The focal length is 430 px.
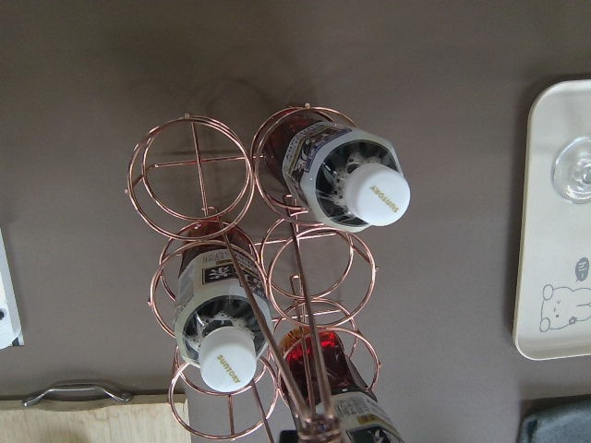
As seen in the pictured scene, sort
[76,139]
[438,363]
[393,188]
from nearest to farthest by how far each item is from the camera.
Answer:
[393,188], [76,139], [438,363]

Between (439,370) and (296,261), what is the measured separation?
0.218 metres

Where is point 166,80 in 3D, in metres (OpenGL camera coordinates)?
(-0.119, 0.133, -0.397)

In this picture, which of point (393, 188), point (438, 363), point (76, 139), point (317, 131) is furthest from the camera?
point (438, 363)

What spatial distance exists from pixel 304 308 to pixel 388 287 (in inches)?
3.72

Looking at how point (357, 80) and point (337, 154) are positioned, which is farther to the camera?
point (357, 80)

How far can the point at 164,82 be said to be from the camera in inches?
15.64

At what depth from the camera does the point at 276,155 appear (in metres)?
0.367

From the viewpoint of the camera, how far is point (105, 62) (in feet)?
1.277

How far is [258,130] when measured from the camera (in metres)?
0.412

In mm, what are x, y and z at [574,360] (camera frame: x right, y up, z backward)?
(332, -163, -509)

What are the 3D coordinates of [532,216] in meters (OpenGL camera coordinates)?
(0.250, 0.008, -0.454)

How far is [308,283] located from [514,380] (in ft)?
0.923

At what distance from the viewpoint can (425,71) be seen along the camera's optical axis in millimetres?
409

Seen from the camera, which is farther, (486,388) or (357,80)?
(486,388)

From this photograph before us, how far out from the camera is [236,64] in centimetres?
39.7

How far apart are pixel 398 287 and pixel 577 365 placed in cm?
25.1

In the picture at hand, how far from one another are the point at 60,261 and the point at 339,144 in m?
0.336

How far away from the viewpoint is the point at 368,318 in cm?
47.8

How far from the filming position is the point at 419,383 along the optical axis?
505mm

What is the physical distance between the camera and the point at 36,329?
0.456 metres

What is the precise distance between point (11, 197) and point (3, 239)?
45 mm

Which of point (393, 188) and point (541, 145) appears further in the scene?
point (541, 145)
